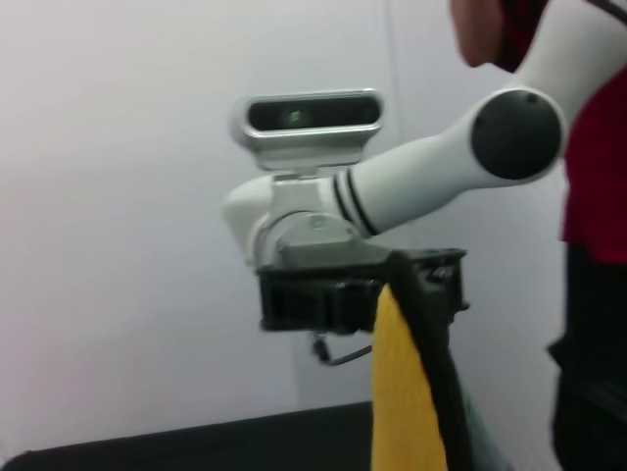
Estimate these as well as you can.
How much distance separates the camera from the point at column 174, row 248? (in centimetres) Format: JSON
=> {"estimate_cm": 77.5}
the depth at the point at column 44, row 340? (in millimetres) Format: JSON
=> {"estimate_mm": 752}
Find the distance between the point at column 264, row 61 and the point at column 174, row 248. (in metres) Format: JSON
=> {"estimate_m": 0.275}
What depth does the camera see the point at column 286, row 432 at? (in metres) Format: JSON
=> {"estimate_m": 0.768}
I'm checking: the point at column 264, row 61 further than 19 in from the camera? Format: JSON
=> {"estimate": true}
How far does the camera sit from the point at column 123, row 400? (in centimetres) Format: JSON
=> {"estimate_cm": 77.8}
